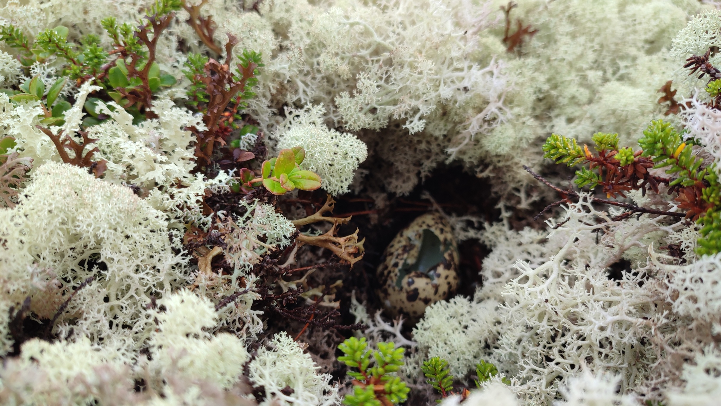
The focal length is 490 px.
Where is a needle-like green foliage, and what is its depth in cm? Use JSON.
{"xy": [438, 375], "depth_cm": 15.0}
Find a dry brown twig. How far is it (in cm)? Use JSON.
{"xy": [329, 238], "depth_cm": 17.2}
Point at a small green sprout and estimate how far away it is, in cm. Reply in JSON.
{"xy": [286, 173], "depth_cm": 16.0}
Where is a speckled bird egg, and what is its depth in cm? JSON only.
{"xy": [419, 266], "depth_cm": 20.6}
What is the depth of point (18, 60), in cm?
17.4
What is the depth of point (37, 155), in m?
0.151
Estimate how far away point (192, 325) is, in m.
0.122
